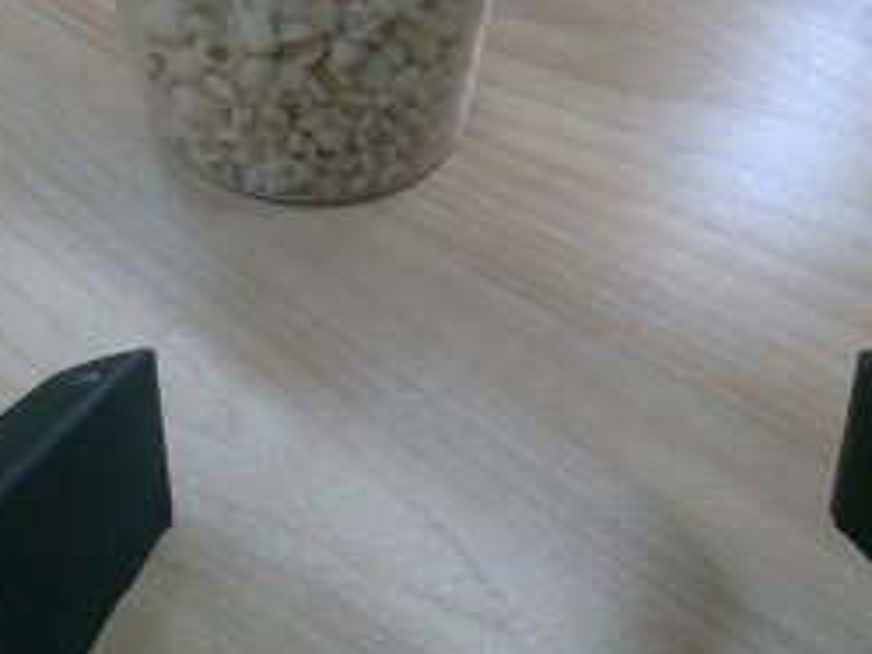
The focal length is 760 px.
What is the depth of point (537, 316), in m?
0.136
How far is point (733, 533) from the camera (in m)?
0.119
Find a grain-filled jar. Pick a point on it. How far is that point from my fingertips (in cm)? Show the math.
Where the fingertips would meet: pixel (496, 390), depth: about 11.2 cm
Grain-filled jar: pixel (306, 15), depth: about 11.1 cm
Forward = object depth - fingertip depth = 11.1 - 11.2 = -0.1 cm
Right of the fingertips: about -2.8 cm
Down from the fingertips: about -5.5 cm
Straight-line distance = sqrt(forward^2 + right^2 + down^2) = sqrt((-0.1)^2 + (-2.8)^2 + (-5.5)^2) = 6.2 cm
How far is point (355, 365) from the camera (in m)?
0.126
